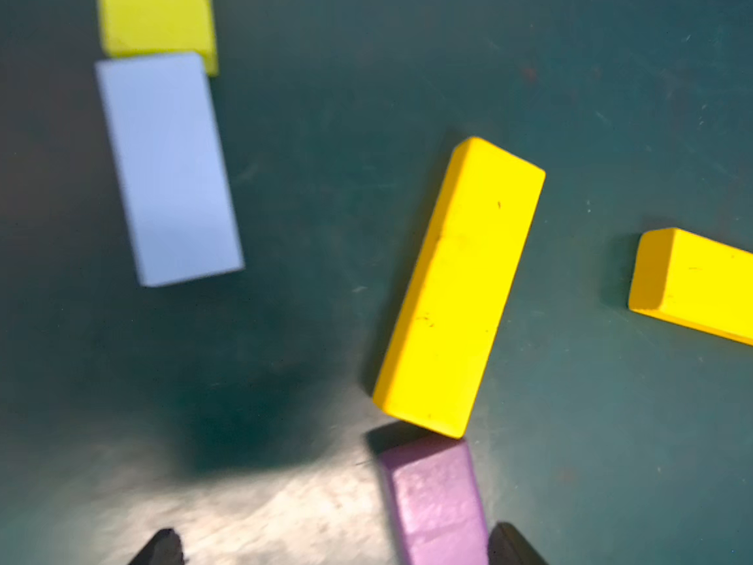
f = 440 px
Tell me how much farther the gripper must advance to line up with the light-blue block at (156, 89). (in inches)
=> Approx. 2.8 in.
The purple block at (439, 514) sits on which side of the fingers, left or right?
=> Right!
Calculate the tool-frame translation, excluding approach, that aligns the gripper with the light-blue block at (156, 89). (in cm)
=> In the gripper frame, pointing the fingers straight at the light-blue block at (156, 89) calls for a shift of 5.1 cm left and 7.6 cm up.
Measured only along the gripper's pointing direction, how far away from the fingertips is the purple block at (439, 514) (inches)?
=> Estimated 1.3 in.
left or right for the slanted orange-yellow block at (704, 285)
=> Right, as far as I can tell.
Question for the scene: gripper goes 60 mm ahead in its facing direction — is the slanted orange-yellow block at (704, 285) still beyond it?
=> Yes.
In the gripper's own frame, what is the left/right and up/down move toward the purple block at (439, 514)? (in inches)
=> The sideways and vertical offset from the gripper's axis to the purple block at (439, 514) is 1.3 in right and 1.6 in down.
